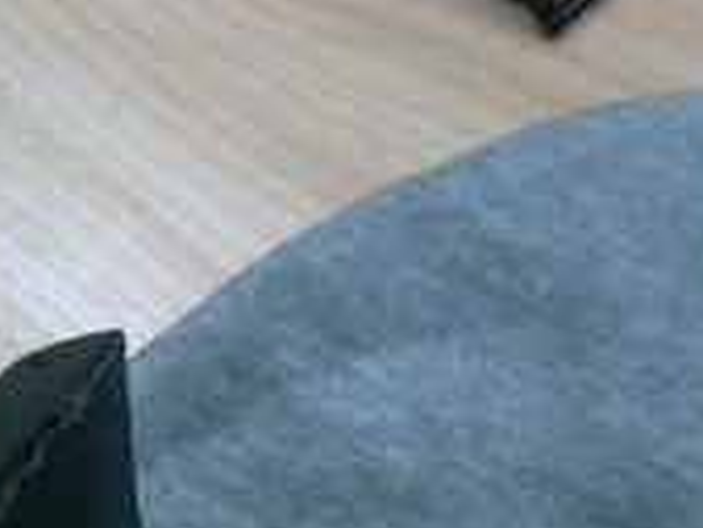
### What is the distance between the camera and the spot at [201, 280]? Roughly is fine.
The estimated depth of the spot at [201, 280] from the camera is 14 cm.

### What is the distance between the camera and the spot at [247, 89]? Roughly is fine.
The estimated depth of the spot at [247, 89] from the camera is 16 cm.

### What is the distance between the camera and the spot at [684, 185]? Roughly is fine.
The estimated depth of the spot at [684, 185] from the camera is 14 cm.

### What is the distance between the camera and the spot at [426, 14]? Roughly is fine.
The estimated depth of the spot at [426, 14] from the camera is 17 cm.

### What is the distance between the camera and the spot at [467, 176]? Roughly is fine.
The estimated depth of the spot at [467, 176] from the camera is 14 cm.

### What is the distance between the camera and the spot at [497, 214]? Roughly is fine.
The estimated depth of the spot at [497, 214] from the camera is 14 cm.

